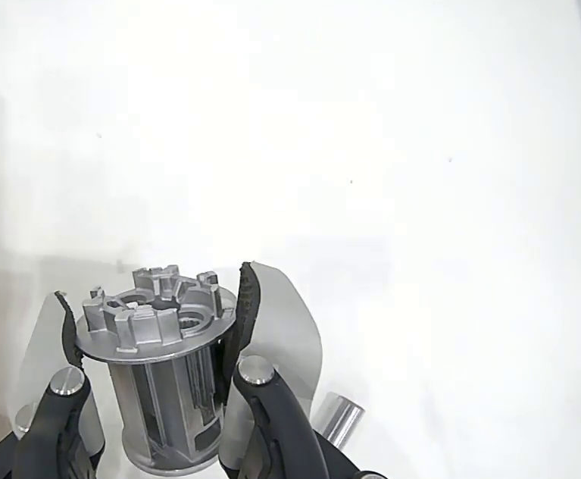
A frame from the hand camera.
(1) In this picture, how far from the camera is pixel column 530, row 127?
A: 16.6 inches
B: 10.0 inches
C: 6.1 inches
D: 3.7 inches
Solution: B
(2) distance camera pixel column 60, row 352
A: 14.4 inches
B: 3.1 inches
C: 30.9 inches
D: 6.7 inches
Solution: B
(3) From this vantage point, how far off is pixel column 570, row 205?
A: 9.8 inches
B: 5.1 inches
C: 1.4 inches
D: 2.6 inches
Solution: A
(4) How far off is pixel column 18, row 144 from whoever took this picture?
A: 4.7 inches
B: 8.9 inches
C: 16.8 inches
Solution: B
(5) Which one is deeper in the image, pixel column 183, row 42 or pixel column 260, row 325?
A: pixel column 260, row 325
B: pixel column 183, row 42
Solution: B
(6) So how far away from us is pixel column 268, row 439 in this picture?
A: 5.4 inches
B: 2.7 inches
C: 1.9 inches
D: 3.8 inches
Solution: B
(7) If I drew a straight line from pixel column 18, row 144 to pixel column 570, row 205, how long would it be?
A: 14.1 inches
B: 2.4 inches
C: 4.4 inches
D: 7.8 inches
Solution: A
